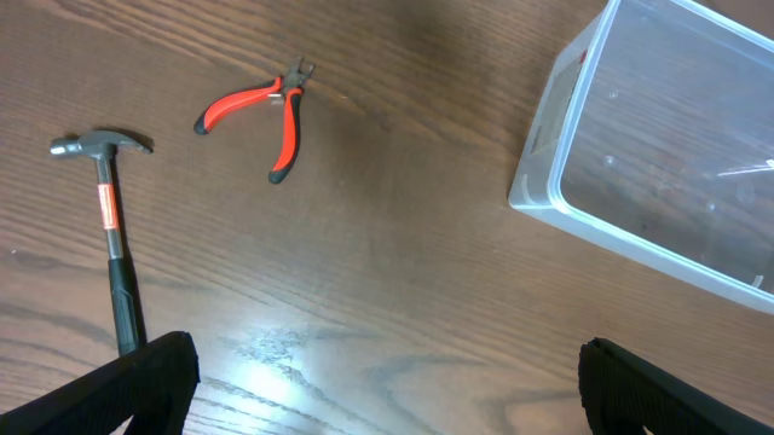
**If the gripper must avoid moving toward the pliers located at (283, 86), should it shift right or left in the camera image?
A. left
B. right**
B

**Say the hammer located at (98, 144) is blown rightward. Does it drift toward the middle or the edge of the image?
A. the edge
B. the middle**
B

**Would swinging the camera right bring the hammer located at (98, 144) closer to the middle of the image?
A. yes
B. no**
B

